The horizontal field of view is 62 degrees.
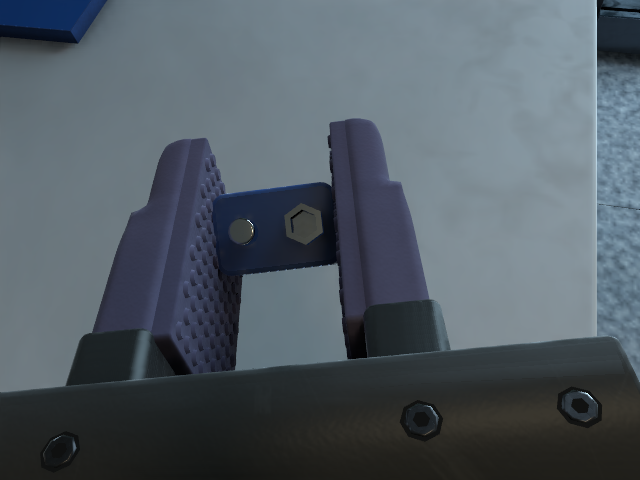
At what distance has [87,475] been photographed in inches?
2.43

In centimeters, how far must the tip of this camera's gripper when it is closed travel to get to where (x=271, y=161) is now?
15.3

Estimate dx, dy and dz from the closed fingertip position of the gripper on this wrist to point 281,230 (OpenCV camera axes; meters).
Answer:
(0.001, 0.010, -0.019)

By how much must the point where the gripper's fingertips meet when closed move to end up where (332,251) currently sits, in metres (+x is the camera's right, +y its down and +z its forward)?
(0.012, 0.014, -0.020)

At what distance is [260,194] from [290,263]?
16 millimetres

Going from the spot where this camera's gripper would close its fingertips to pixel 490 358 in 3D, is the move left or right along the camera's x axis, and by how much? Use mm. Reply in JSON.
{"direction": "right", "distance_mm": 30}

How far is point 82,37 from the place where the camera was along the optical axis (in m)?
0.350

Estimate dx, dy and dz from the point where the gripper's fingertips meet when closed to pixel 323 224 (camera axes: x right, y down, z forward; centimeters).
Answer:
(1.0, 0.9, -1.9)

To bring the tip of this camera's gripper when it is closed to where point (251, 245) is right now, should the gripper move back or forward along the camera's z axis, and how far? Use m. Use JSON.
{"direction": "back", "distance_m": 0.018}

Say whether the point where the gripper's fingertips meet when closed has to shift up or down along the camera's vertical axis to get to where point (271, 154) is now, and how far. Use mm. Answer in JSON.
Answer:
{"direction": "up", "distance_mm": 33}

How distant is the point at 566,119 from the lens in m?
0.273

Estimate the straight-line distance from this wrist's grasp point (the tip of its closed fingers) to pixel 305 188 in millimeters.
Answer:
20

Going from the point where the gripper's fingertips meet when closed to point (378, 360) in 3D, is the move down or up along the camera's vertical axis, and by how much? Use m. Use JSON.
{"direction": "down", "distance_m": 0.027}

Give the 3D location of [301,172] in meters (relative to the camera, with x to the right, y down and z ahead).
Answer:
(-0.009, -0.035, 0.274)

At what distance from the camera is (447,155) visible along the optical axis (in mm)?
270

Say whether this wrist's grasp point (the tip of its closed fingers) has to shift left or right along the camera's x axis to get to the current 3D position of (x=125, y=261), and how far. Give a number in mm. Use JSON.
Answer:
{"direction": "left", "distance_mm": 25}

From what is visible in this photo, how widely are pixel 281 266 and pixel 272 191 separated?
16 millimetres

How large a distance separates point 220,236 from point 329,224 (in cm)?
2.3

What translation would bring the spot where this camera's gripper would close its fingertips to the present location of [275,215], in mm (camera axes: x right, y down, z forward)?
(0, 7, -18)

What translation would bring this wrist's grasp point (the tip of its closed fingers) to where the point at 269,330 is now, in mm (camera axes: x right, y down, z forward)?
(-13, 51, 102)
